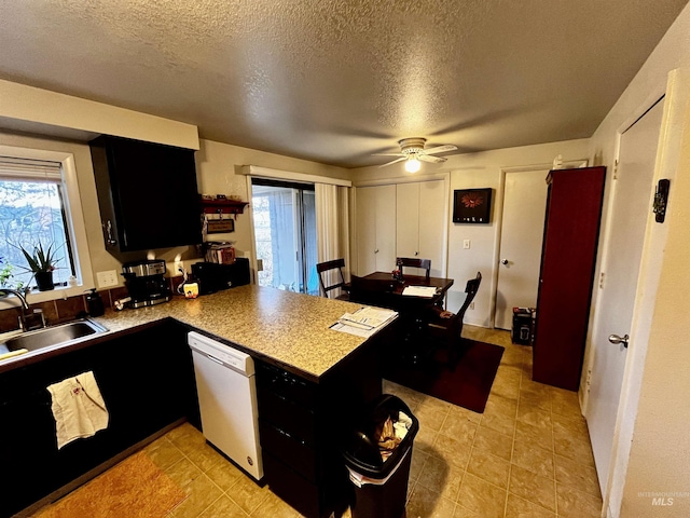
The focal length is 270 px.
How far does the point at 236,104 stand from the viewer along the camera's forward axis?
5.82 ft

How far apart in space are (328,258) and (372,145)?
1749 mm

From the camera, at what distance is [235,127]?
2.25m

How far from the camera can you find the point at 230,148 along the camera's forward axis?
2.75 m

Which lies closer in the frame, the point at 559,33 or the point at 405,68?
the point at 559,33

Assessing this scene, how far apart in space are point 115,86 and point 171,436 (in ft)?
7.32

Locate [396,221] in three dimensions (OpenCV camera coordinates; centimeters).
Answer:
(76, -55, 409)

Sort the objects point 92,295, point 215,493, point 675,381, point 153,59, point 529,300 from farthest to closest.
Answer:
point 529,300 > point 92,295 > point 215,493 > point 153,59 > point 675,381

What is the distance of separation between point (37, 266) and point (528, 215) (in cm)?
434

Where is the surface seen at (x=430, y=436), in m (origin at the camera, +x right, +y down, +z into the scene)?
(0.59, 1.22, 1.88)

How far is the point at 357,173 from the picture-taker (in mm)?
4387

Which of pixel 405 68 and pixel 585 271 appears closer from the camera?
pixel 405 68

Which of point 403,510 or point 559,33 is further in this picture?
point 403,510

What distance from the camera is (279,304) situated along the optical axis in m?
2.06

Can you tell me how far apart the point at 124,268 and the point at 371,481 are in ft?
7.05

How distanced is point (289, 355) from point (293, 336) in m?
0.22

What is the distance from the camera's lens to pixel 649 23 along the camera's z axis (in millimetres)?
1065

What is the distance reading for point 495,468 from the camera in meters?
1.62

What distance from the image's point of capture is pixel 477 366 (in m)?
2.68

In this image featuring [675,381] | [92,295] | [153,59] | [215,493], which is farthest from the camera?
[92,295]

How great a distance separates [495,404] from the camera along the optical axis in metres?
2.16

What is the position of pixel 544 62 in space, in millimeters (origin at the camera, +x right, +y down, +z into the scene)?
(969, -953, 1328)

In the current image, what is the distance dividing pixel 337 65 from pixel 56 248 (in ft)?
7.22
